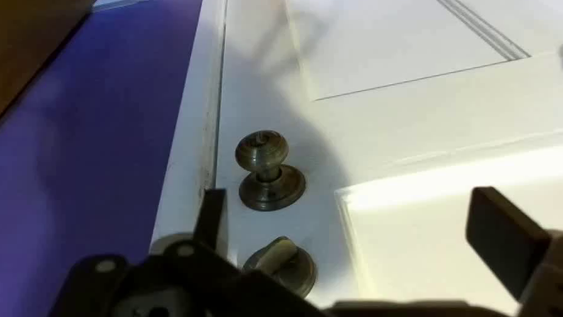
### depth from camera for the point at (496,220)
14.5 centimetres.

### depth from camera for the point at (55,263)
43.0 centimetres.

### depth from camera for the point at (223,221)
14.2 centimetres.

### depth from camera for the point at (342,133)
52.1 centimetres.

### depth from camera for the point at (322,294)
35.1 centimetres.

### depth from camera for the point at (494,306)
34.0 centimetres.

